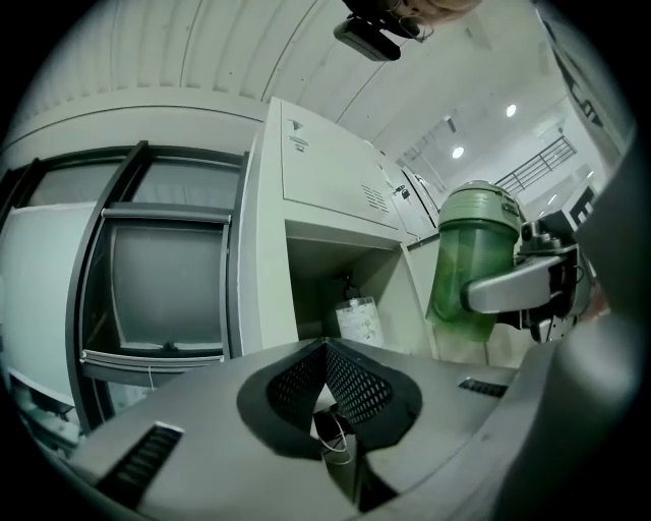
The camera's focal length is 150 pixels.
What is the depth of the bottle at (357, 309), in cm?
24.5
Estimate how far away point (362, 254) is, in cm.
40.7
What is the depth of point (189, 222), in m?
0.696
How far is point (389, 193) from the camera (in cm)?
36.7
